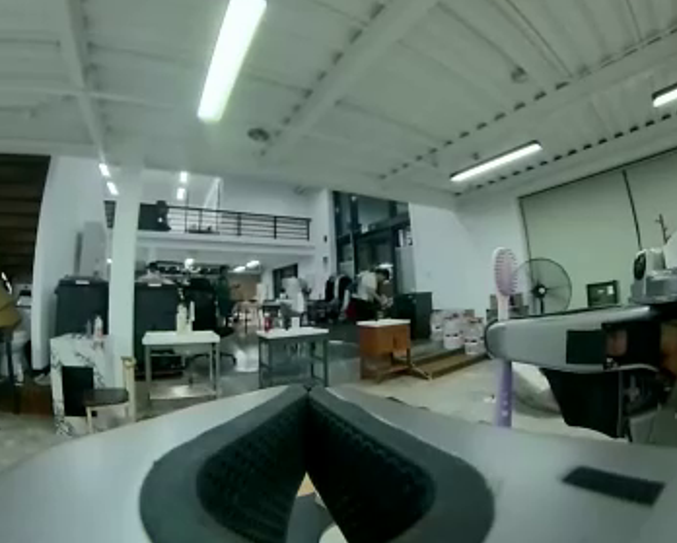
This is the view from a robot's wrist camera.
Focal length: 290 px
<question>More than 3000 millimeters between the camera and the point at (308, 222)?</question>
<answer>Yes.</answer>
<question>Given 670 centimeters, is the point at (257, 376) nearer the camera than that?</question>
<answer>Yes.</answer>
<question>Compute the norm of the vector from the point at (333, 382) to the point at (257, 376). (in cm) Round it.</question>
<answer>~104 centimeters.</answer>
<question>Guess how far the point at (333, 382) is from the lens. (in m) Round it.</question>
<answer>~3.83 meters.</answer>
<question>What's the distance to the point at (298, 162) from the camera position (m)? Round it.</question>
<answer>~3.64 meters.</answer>
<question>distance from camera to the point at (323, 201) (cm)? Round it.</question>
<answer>~501 centimeters.</answer>
